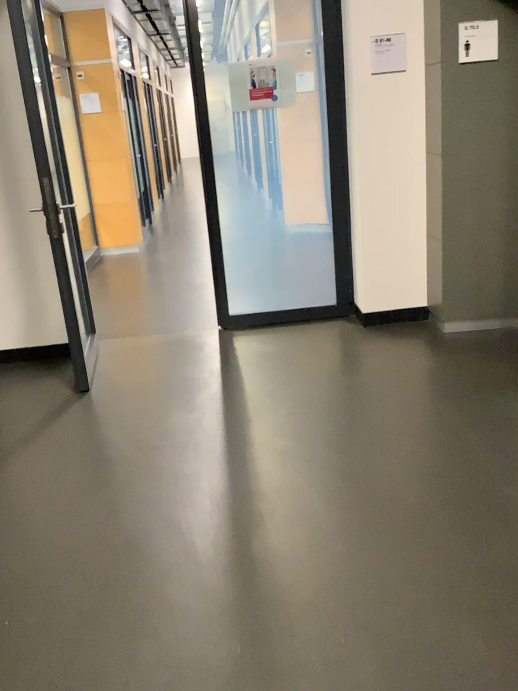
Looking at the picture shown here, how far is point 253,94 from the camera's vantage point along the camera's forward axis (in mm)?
4410

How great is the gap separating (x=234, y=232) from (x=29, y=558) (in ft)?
9.57

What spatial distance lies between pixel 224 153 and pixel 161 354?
1.39 m

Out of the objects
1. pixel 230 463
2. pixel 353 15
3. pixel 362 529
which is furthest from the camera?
pixel 353 15

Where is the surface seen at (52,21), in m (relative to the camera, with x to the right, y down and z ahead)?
(-1.23, -1.94, 4.10)

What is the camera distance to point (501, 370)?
3794 mm

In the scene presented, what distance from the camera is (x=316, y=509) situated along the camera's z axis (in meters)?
2.64

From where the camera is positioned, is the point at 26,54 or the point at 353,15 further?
the point at 353,15

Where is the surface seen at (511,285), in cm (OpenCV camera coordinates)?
(156, -37, 436)

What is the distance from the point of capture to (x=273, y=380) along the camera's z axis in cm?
391

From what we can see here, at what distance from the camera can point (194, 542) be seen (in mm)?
2504

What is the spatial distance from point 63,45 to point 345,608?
3.69 m

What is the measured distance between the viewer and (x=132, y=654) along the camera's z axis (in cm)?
201

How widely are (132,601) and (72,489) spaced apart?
83 cm

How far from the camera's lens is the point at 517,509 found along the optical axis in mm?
2529

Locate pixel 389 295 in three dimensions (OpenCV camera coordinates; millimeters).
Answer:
(878, -341, 4728)

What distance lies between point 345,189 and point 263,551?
2.70 m

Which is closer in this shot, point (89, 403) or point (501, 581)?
point (501, 581)

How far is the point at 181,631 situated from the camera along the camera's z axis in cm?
209

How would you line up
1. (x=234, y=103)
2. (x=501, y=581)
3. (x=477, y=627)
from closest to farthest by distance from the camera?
1. (x=477, y=627)
2. (x=501, y=581)
3. (x=234, y=103)

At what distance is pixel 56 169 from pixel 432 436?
2351mm

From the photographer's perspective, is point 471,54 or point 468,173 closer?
point 471,54

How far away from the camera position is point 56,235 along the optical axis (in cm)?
369
